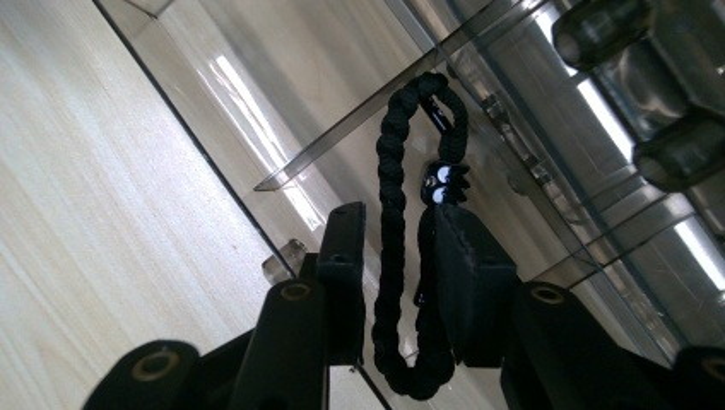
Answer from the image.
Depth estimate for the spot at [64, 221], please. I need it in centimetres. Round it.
around 16 cm

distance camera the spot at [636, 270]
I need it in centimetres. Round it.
around 14 cm

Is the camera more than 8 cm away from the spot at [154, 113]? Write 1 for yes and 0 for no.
1

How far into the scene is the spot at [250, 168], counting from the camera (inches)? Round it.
around 6 in

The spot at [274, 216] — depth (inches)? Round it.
around 6 in

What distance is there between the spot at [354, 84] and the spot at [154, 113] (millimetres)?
around 86 mm

